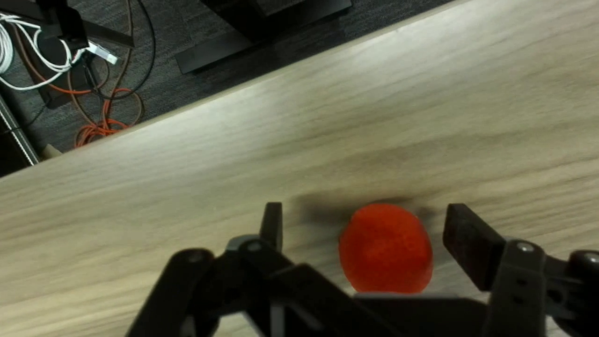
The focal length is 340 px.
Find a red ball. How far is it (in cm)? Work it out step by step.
Pixel: (385, 251)
Endpoints: (339, 248), (431, 248)
Span in pixels = 431 - 339 = 92 px
True span ≈ 4.2 cm
Distance = focal length · true span / span in pixels = 340 · 4.2 / 92 = 15.5 cm
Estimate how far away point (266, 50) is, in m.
1.218
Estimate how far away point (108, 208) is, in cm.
19.9
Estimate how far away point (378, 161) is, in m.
0.180
